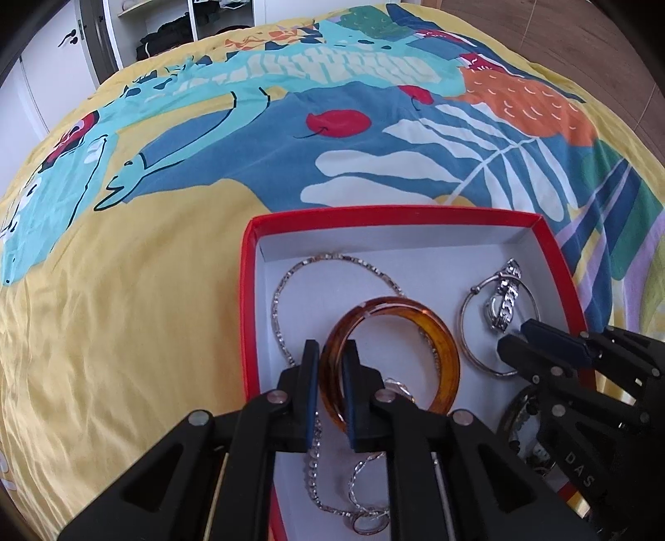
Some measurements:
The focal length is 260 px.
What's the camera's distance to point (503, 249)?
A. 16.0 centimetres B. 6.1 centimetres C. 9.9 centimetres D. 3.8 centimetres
A. 16.0 centimetres
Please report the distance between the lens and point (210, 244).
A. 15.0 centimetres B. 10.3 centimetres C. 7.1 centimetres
A. 15.0 centimetres
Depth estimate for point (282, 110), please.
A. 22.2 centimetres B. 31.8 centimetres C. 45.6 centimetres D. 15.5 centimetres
A. 22.2 centimetres
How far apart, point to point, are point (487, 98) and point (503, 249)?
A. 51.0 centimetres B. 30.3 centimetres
B. 30.3 centimetres
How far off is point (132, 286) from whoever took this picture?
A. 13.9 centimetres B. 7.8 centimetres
A. 13.9 centimetres
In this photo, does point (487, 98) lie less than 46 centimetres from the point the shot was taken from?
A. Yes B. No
A. Yes
